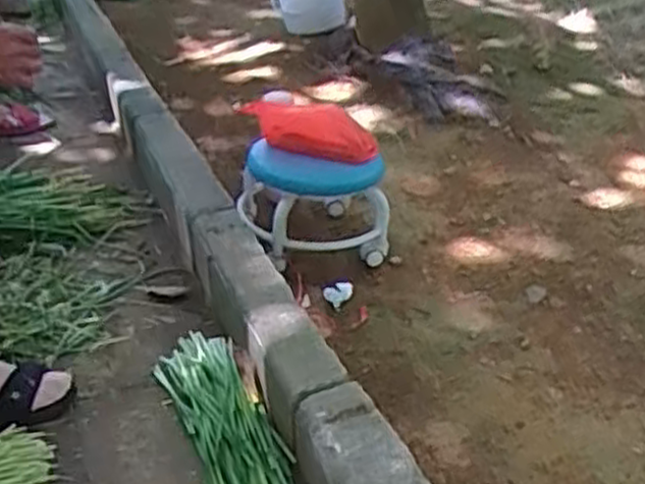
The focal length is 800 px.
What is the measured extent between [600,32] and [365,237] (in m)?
1.44

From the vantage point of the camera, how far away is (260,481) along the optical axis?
1.04 meters

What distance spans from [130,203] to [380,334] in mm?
710

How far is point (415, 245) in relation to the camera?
1.54 metres

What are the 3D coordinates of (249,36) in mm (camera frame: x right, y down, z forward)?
(-223, -627, 2464)

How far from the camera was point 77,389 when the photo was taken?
47.12 inches

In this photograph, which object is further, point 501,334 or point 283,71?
point 283,71

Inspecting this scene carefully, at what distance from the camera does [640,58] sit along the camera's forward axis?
2325 mm

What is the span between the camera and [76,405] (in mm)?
1180

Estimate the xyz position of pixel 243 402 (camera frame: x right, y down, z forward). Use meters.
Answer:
(-0.115, 0.233, 1.152)

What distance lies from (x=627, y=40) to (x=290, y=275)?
61.08 inches

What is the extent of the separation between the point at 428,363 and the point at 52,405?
1.844ft

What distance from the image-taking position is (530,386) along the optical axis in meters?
1.20

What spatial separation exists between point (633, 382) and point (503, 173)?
67.2 centimetres

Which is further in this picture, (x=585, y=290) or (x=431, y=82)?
(x=431, y=82)

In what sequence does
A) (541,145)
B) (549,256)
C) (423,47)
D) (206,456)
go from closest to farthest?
(206,456)
(549,256)
(541,145)
(423,47)

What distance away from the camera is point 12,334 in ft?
4.29

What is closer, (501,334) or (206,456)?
(206,456)

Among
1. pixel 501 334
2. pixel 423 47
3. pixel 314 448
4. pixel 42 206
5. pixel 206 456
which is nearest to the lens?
pixel 314 448

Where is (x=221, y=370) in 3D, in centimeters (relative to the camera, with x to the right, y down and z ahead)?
(-15.3, 19.5, 121.5)

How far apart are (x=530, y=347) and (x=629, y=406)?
177mm

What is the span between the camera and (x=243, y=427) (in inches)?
43.51

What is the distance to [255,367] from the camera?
1.14 metres
